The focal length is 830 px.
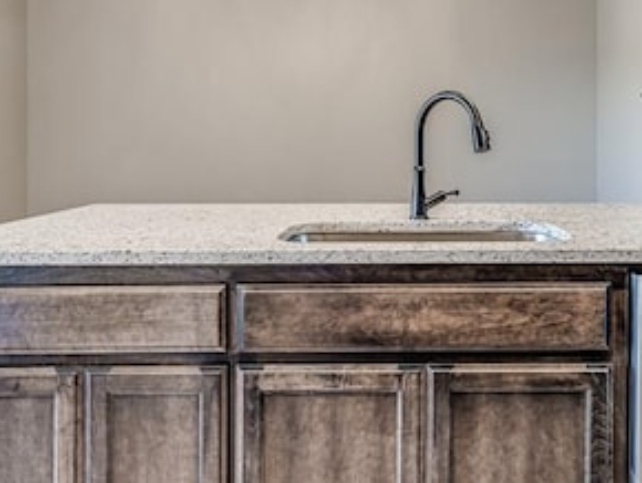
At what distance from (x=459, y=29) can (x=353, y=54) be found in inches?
39.3

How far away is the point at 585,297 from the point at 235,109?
6.28m

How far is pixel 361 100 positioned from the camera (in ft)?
24.8

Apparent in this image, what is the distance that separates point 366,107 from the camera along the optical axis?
297 inches

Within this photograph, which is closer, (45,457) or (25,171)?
(45,457)

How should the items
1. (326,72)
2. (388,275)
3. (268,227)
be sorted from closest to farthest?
(388,275), (268,227), (326,72)

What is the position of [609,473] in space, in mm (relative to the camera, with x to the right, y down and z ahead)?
(614, 489, 1746)

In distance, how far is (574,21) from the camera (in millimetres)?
7234

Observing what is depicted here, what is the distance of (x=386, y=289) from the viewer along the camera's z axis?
5.75 feet

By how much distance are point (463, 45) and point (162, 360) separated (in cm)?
613

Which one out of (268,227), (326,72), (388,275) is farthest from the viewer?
(326,72)

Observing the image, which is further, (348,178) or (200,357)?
(348,178)

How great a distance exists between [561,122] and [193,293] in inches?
244

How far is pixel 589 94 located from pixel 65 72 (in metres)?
4.78

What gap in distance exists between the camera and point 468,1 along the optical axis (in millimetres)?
7322

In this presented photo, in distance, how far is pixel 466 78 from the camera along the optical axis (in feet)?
24.3

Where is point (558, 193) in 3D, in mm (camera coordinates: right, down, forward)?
(2199, -434, 7448)

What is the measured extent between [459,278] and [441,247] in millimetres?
76

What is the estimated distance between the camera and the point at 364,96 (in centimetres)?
754

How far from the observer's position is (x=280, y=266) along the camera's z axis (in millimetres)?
1777

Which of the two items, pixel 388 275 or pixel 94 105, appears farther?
pixel 94 105

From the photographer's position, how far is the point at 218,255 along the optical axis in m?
1.76

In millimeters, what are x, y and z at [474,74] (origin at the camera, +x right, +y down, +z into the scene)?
(1410, -1532, 7401)
